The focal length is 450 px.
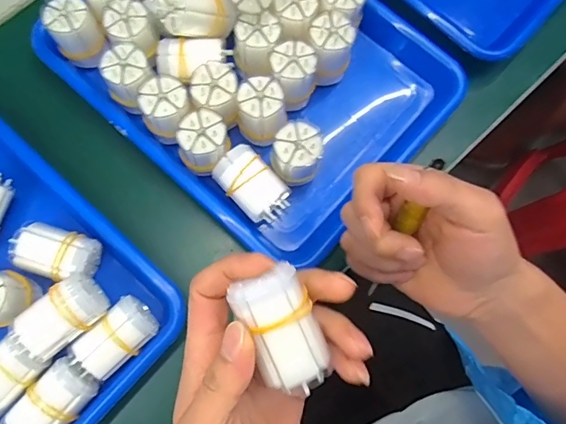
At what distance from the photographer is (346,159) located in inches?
16.16

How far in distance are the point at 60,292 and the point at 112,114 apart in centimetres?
15.8

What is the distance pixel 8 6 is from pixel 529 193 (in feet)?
4.54

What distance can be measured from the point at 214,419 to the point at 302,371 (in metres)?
0.05

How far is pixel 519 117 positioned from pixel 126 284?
1.08 m

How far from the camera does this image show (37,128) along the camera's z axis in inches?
16.15

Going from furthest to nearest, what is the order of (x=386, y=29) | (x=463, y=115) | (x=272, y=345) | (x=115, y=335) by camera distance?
(x=463, y=115), (x=386, y=29), (x=115, y=335), (x=272, y=345)

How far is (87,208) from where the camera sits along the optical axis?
0.36 m

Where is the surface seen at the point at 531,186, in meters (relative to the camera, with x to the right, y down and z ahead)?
(0.716, -0.075, 1.345)

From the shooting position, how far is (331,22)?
1.223 ft

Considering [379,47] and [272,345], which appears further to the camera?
[379,47]

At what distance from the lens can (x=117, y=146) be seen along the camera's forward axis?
1.351 ft

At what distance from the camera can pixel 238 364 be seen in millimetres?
213

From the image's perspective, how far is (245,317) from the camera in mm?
221

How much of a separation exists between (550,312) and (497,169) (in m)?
0.95

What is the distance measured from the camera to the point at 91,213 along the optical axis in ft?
1.18

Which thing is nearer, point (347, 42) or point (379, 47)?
point (347, 42)

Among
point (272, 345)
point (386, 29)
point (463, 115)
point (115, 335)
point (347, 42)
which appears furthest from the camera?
point (463, 115)

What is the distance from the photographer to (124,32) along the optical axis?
357 millimetres

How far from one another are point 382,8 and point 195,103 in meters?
0.20

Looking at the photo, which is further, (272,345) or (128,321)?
(128,321)

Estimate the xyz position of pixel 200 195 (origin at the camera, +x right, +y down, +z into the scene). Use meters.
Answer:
(-0.068, -0.014, 0.368)

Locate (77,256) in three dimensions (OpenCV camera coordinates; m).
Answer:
(-0.157, 0.034, 0.333)
